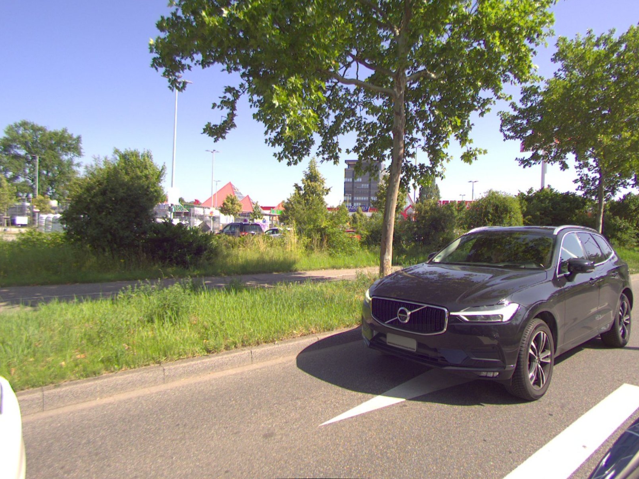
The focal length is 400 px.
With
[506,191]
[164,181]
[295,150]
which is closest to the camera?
[295,150]

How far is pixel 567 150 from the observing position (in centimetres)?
1751

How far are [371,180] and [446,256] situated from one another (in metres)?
7.30

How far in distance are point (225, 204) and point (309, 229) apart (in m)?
34.9

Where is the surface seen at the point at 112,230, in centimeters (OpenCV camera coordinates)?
(-650, -28, 1246)

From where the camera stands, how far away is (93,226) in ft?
39.6

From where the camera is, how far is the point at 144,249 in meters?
13.1

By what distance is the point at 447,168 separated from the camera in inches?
416

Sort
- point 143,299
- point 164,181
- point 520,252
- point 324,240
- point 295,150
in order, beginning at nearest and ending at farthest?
point 143,299 → point 520,252 → point 295,150 → point 324,240 → point 164,181

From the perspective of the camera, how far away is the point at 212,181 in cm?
5986

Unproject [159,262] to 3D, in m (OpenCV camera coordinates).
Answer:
(-5.30, 0.72, 13.15)

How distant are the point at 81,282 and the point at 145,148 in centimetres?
2450

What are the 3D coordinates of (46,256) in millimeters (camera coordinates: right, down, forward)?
(-7656, 462, 11140)

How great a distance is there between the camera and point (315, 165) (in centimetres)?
2697

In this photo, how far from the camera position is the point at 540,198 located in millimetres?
32307

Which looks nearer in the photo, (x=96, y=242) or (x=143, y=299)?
(x=143, y=299)

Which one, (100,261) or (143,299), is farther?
(100,261)

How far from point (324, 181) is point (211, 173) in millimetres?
37152

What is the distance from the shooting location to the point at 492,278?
3840mm

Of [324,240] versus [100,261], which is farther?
[324,240]

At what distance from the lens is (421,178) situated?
1161 centimetres

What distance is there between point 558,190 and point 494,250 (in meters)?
32.2

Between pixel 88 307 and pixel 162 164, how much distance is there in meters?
29.9
